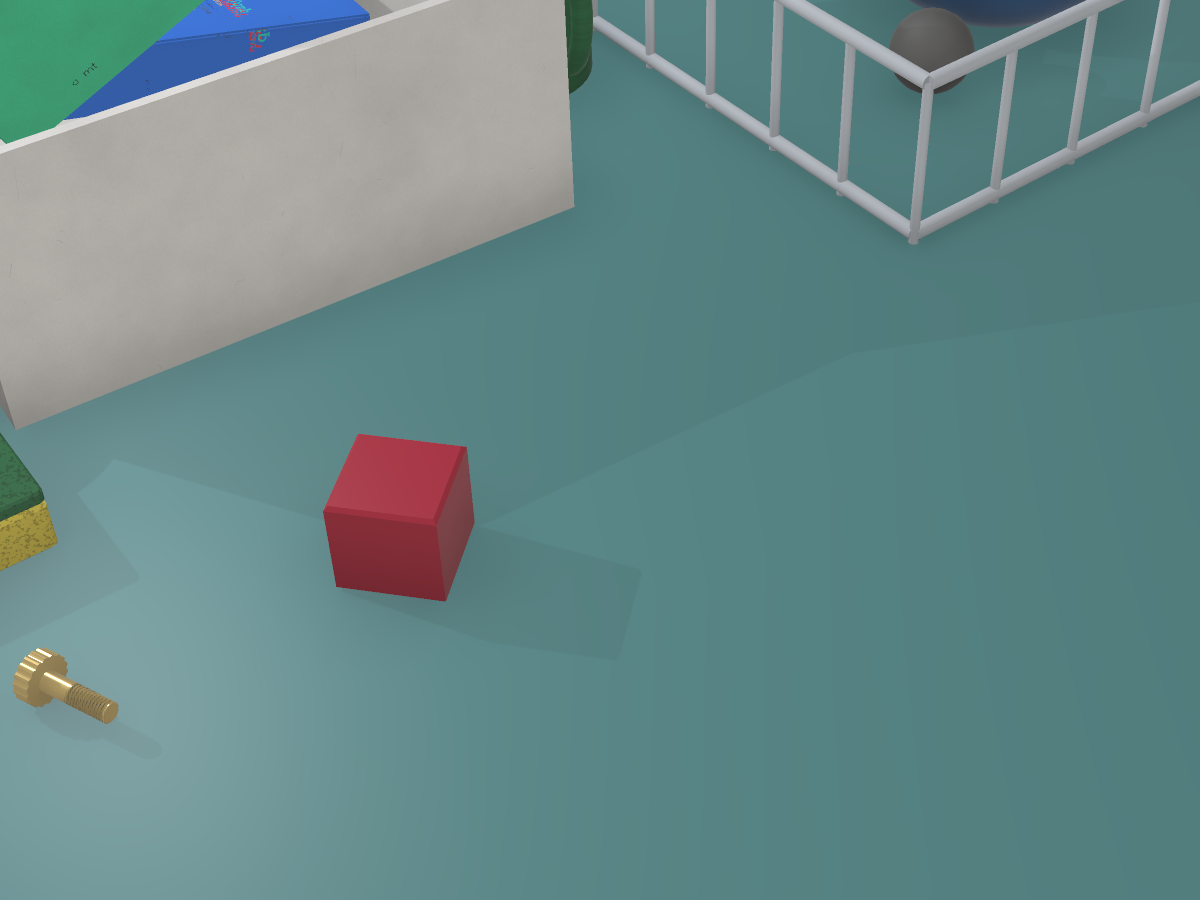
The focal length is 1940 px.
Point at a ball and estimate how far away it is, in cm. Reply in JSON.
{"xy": [932, 42], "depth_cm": 89.3}
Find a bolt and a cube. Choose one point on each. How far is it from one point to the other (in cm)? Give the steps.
Bolt: at (53, 682), depth ≈ 64.8 cm
Cube: at (400, 517), depth ≈ 66.3 cm
Difference across the image ≈ 12.7 cm
Depth difference = 66.3 − 64.8 = 1.5 cm
Distance = √(difference across the image² + depth difference²) = √(12.7² + 1.5²) = 12.8 cm
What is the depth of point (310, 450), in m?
0.749
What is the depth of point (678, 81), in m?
0.928
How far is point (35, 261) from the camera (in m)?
0.724
